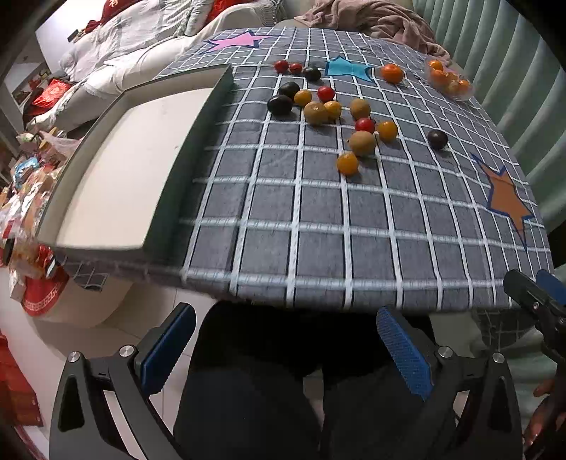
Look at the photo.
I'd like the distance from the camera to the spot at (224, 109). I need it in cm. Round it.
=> It's about 23 cm away.
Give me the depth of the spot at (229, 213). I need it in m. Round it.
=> It's about 0.17 m away.
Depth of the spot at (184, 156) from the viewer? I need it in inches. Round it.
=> The camera is 6 in from the spot at (184, 156).
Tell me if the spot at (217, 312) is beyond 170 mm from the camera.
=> Yes
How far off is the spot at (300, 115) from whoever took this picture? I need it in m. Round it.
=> Estimated at 0.22 m.
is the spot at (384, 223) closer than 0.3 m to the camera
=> Yes
